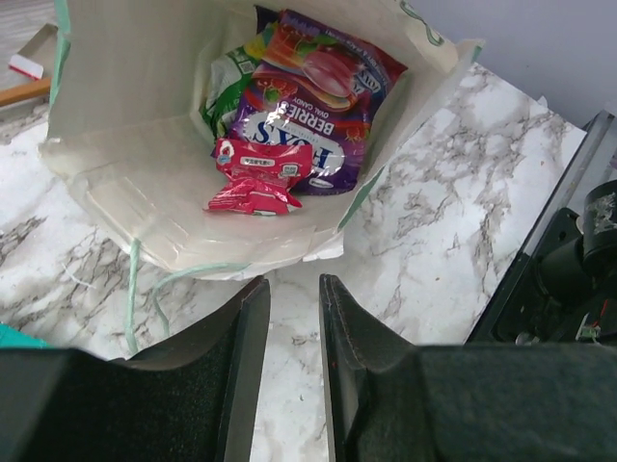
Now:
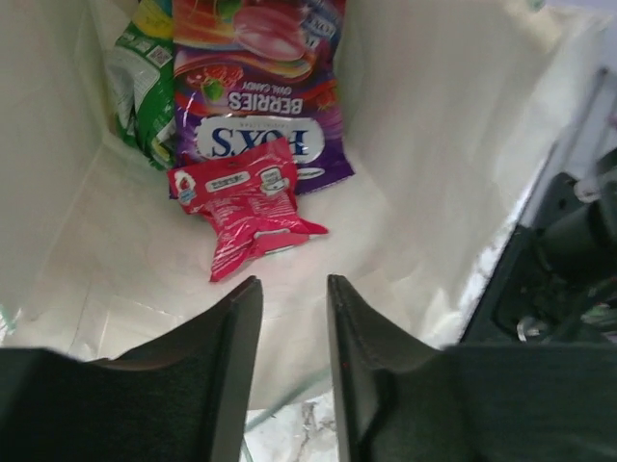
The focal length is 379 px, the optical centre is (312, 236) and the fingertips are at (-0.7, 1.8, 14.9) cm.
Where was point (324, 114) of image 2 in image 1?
[350, 144]
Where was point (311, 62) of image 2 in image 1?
[352, 102]
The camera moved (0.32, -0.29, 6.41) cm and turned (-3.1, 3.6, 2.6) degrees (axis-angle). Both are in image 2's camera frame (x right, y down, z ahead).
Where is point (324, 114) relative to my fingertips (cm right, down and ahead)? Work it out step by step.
In image 1: (350, 144)
Lens distortion: small
Corrected for the turn = (350, 144) rotated by (3.1, -3.6, -2.6) degrees = (322, 121)
Disparity in y = 121 - 114 = 7 px, too small to triangulate
Depth ~ 27.2 cm
Right of the camera = (x - centre x) * depth / focal length = (324 - 312) * 27.2 / 379 = 0.9 cm
Down from the camera = (y - centre y) * depth / focal length = (114 - 236) * 27.2 / 379 = -8.8 cm
Offset = (right, down, depth) - fingertips = (0.9, -8.8, 27.2) - (-0.7, 1.8, 14.9) = (1.6, -10.6, 12.3) cm
Between the fingers? no
